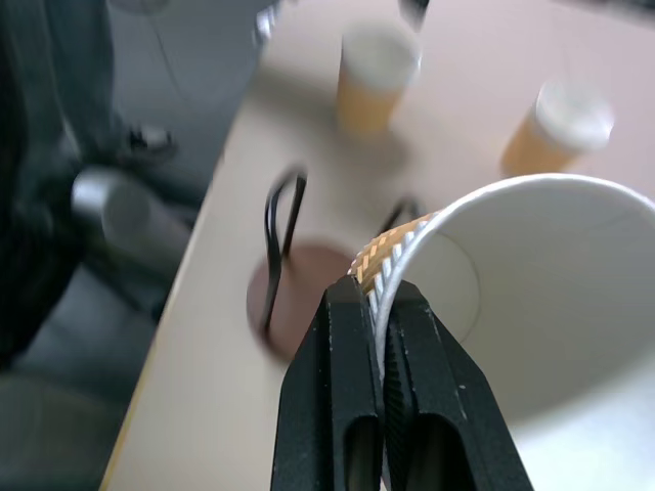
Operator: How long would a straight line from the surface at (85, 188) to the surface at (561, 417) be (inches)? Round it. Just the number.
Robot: 18
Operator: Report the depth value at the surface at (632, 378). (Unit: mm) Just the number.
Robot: 106
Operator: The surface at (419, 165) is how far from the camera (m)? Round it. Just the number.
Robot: 0.41
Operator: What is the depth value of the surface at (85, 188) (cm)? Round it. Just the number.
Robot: 43
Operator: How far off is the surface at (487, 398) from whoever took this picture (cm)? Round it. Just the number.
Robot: 6
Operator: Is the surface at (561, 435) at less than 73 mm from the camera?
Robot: no
